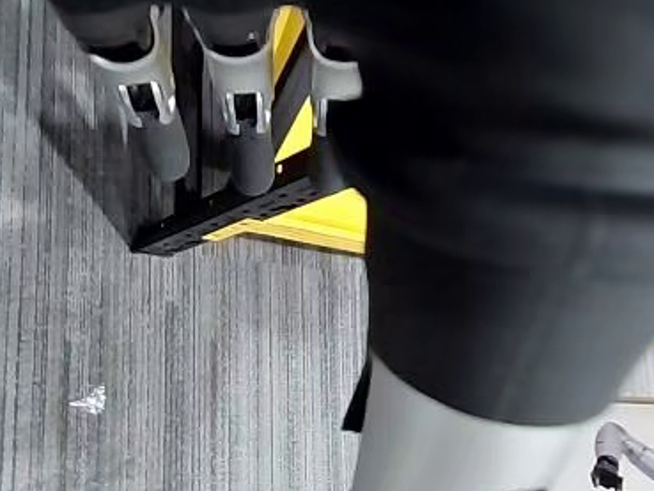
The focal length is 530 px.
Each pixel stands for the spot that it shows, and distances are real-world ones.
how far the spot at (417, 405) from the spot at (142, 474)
Approximately 600 millimeters
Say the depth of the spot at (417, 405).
Approximately 85 millimeters
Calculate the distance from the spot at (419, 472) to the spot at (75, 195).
Approximately 610 millimeters
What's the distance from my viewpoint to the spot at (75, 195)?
Approximately 609 millimeters
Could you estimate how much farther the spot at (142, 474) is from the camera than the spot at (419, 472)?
Approximately 500 millimeters
